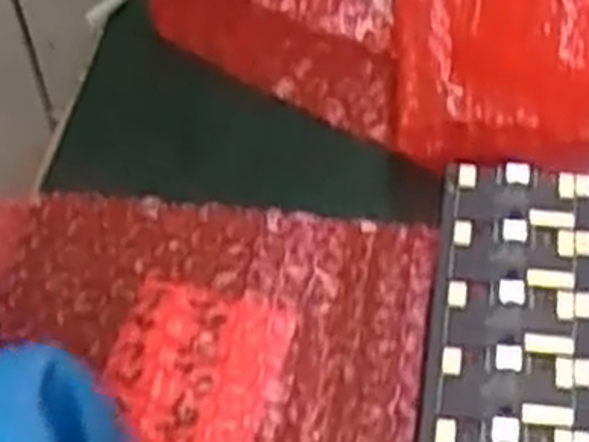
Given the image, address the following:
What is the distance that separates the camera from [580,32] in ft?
1.265

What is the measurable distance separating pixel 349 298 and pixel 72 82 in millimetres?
1353

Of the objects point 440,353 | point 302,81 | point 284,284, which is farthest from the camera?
point 302,81

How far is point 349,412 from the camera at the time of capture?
33.8 centimetres

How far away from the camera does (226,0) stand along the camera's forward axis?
428mm

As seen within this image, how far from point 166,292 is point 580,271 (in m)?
0.129

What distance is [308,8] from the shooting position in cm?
43.0

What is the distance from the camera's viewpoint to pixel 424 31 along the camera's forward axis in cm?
40.2

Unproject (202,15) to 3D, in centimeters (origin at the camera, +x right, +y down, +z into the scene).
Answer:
(-3.4, -7.6, 43.1)

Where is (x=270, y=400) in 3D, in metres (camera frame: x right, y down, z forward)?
(-0.007, 0.053, 0.340)

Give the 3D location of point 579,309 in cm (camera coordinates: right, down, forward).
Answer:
(8.1, 2.5, 31.9)

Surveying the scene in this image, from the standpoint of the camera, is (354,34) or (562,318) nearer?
(562,318)

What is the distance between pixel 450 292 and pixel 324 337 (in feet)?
0.156

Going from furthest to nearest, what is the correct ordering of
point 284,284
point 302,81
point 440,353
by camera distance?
point 302,81 > point 284,284 > point 440,353

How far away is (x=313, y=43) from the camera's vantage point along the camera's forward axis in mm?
430

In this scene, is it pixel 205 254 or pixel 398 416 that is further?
pixel 205 254

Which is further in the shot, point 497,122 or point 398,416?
point 497,122

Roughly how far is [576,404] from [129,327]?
141mm

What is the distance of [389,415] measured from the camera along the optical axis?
1.102 ft

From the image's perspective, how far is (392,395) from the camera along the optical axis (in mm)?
339

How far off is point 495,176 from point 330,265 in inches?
2.44

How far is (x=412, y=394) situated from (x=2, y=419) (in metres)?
0.141

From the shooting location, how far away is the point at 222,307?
359 mm
